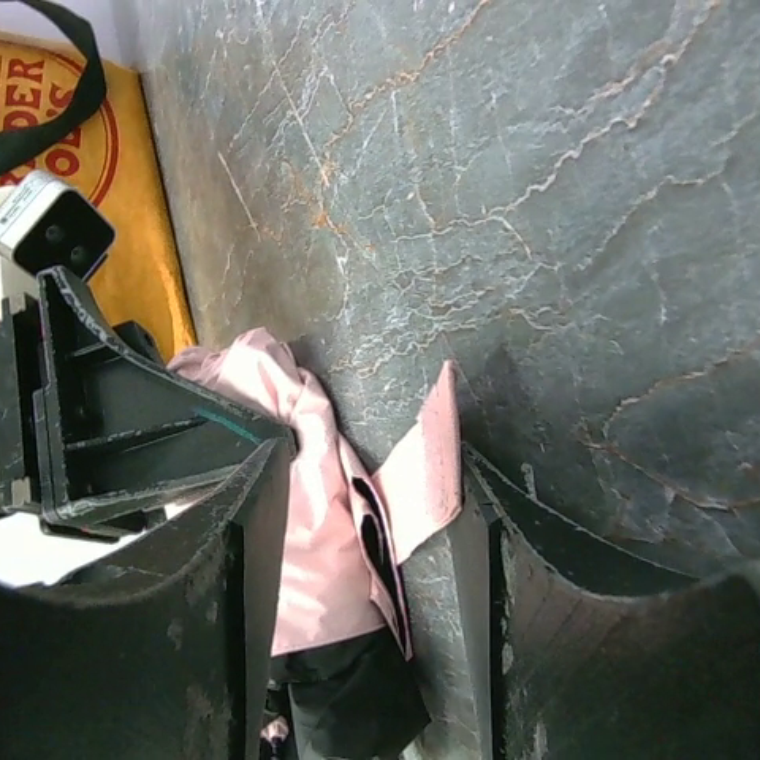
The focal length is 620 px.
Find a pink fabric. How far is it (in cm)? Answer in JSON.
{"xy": [334, 597], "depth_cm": 19.8}
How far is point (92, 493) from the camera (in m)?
0.221
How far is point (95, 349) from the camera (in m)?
0.234
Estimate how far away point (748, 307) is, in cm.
7.9
